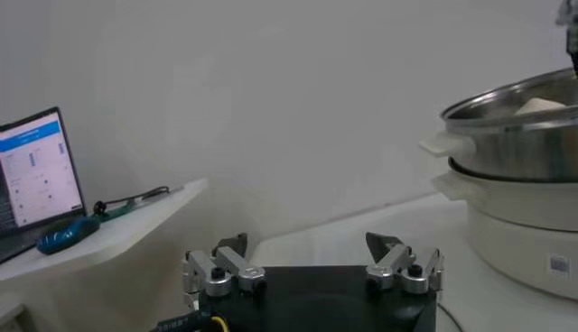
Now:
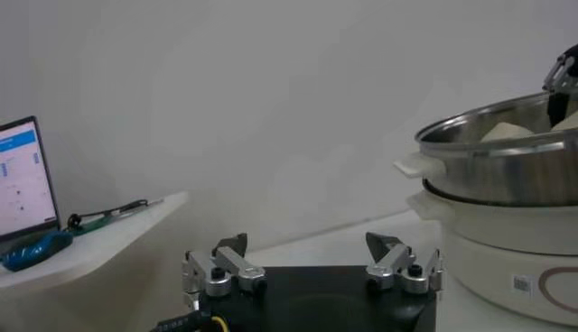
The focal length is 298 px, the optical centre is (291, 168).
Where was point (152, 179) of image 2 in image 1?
[171, 166]
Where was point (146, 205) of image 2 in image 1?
[168, 192]
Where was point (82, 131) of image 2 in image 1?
[103, 121]
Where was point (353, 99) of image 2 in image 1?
[372, 80]
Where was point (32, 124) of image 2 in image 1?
[55, 114]
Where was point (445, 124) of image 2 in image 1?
[474, 102]
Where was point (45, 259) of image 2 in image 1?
[75, 243]
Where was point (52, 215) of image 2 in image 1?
[79, 203]
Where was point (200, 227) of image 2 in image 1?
[220, 214]
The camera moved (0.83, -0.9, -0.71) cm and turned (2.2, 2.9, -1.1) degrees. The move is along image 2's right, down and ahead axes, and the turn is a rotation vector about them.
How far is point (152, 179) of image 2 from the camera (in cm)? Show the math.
Match in image 1: (171, 166)
Lens distortion: small
Without the rotation = (171, 166) rotated by (-2.2, -2.9, 1.1) degrees = (153, 175)
Disparity in y = 175 - 179 = -4 px, too small to triangulate
Depth ~ 75.2 cm
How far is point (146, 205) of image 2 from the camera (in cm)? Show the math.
Match in image 1: (168, 192)
Lens distortion: small
Without the rotation = (168, 192) rotated by (-2.2, -2.9, 1.1) degrees = (149, 202)
Disparity in x = 149 - 146 = 3 px, too small to triangulate
Depth ~ 61.4 cm
